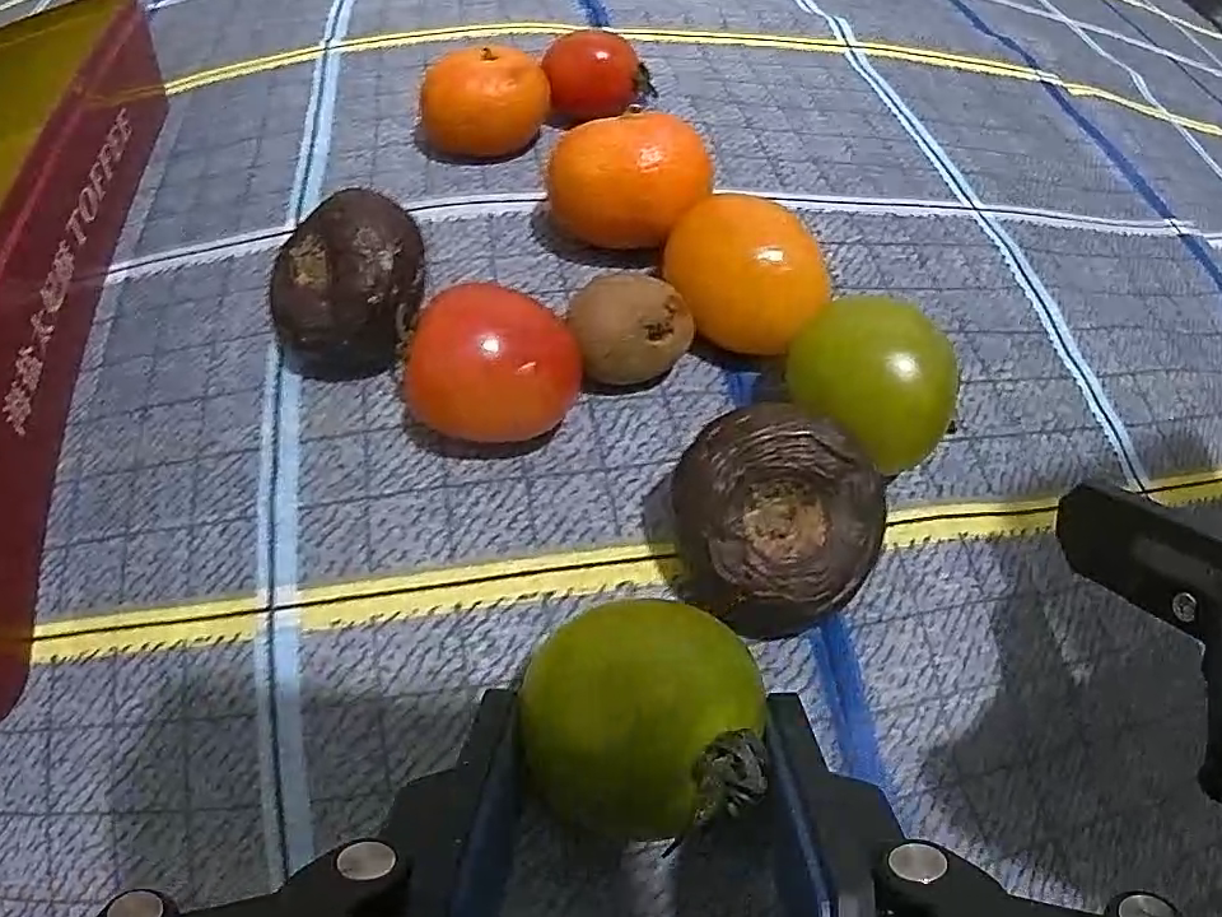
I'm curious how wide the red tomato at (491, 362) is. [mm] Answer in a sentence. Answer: Width-wise, the red tomato at (491, 362) comes in at 35 mm.
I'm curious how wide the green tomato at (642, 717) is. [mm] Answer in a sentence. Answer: Width-wise, the green tomato at (642, 717) comes in at 35 mm.
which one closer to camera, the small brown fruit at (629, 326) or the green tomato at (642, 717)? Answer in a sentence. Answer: Of the small brown fruit at (629, 326) and the green tomato at (642, 717), the lower depth value goes to the green tomato.
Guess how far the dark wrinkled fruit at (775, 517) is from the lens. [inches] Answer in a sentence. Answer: The dark wrinkled fruit at (775, 517) is at a depth of 5.2 in.
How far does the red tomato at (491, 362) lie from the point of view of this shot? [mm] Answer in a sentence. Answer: Looking through the camera, the red tomato at (491, 362) is about 141 mm away.
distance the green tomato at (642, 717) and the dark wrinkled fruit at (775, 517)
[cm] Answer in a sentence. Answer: The green tomato at (642, 717) and the dark wrinkled fruit at (775, 517) are 4.6 cm apart.
